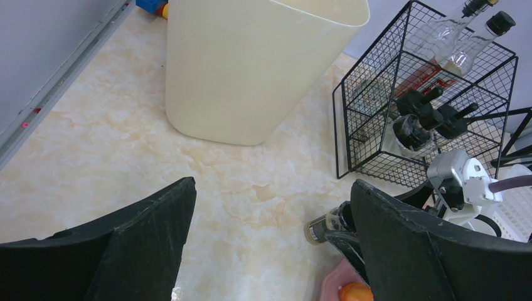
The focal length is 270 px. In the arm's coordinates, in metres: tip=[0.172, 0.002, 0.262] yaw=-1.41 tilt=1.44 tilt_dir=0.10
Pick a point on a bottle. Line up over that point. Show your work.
Bottle: pixel (431, 43)
Going straight down, the gripper lands at: (198, 262)
Error right in the image ≈ 0.291 m
Error up in the image ≈ 0.310 m
Image right, in the arm's axes = (cos(yaw), sin(yaw)) = (cos(-1.41), sin(-1.41)) = (0.160, -0.987)
Image up, in the arm's axes = (-sin(yaw), cos(yaw)) = (0.987, 0.160)
Move = error right × image right + error up × image up = 0.291 × (0.160, -0.987) + 0.310 × (0.987, 0.160) = (0.353, -0.238) m
Goal = tip + move = (0.172, 0.002) + (0.353, -0.238) = (0.525, -0.236) m
Distance to move = √(0.353² + (-0.238)²) = 0.426 m
Lined up before moving (within 0.02 m)? 0.426 ≥ 0.02, so no
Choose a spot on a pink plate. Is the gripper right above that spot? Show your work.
Pink plate: pixel (344, 275)
Going straight down, the gripper lands at: (198, 262)
Error right in the image ≈ 0.217 m
Error up in the image ≈ -0.008 m
Image right, in the arm's axes = (cos(yaw), sin(yaw)) = (cos(-1.41), sin(-1.41)) = (0.160, -0.987)
Image up, in the arm's axes = (-sin(yaw), cos(yaw)) = (0.987, 0.160)
Move = error right × image right + error up × image up = 0.217 × (0.160, -0.987) + (-0.008) × (0.987, 0.160) = (0.027, -0.215) m
Goal = tip + move = (0.172, 0.002) + (0.027, -0.215) = (0.199, -0.213) m
Distance to move = √(0.027² + (-0.215)²) = 0.217 m
Lined up (within 0.02 m)? 0.217 ≥ 0.02, so no
